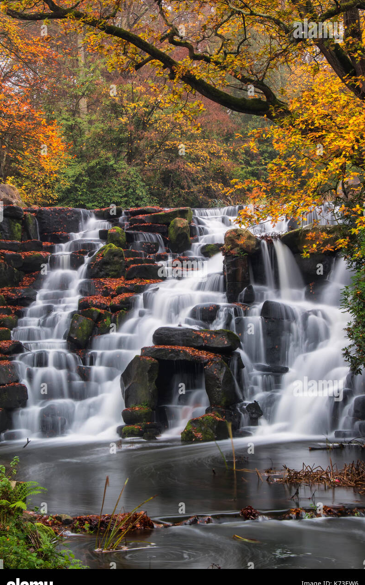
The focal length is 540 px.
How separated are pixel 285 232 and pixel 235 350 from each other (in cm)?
650

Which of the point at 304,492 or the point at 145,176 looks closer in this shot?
the point at 304,492

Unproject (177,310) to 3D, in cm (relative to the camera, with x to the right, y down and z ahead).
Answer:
(-17, 57, 1747)

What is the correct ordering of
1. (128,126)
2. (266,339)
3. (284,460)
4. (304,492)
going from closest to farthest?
(304,492)
(284,460)
(266,339)
(128,126)

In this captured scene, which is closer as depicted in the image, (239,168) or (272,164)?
(272,164)

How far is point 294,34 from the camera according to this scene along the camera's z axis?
10.3m

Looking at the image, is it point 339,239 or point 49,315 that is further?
point 49,315

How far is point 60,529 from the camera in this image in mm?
6167

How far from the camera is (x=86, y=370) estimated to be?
15.4 m

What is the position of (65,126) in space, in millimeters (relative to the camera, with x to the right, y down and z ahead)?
(-6775, -9651, 31225)

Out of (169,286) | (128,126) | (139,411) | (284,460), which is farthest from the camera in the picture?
(128,126)

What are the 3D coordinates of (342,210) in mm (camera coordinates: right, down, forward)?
(3353, -1733, 11324)

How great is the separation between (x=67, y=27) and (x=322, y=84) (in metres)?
6.14

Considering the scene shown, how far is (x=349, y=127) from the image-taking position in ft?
28.9

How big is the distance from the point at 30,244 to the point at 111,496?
14.8 meters

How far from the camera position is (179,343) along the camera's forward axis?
14394 mm

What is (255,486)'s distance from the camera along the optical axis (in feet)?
27.9

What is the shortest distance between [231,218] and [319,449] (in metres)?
15.9

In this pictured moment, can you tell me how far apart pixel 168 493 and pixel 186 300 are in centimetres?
982

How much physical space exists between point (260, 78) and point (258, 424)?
821cm

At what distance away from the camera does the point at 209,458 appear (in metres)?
10.8

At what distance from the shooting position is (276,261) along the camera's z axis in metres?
19.3
